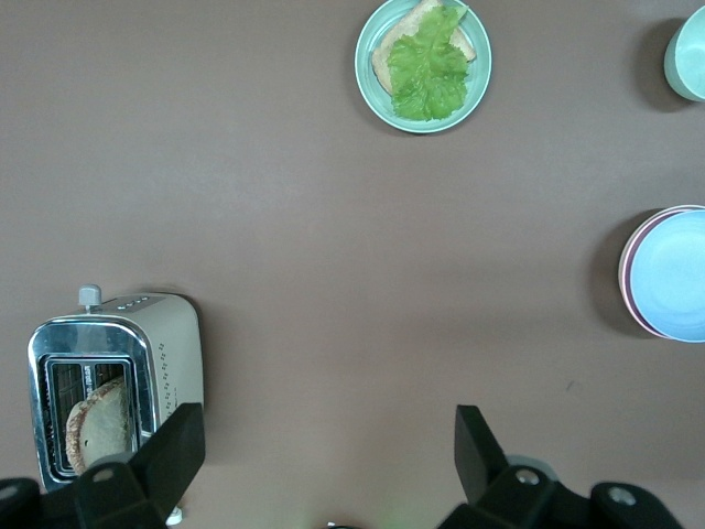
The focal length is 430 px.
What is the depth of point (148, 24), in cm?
62.7
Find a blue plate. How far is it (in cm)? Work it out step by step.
Position in the image: (666, 281)
Edge pixels: (667, 218), (667, 336)
Size in the image = 336 − 218 = 118 px
Actual size ≈ 18.1 cm
Depth = focal length × actual size ÷ size in the image = 430 × 18.1 ÷ 118 = 66.0 cm
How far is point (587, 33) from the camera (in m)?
0.633
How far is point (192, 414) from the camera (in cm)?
14.0
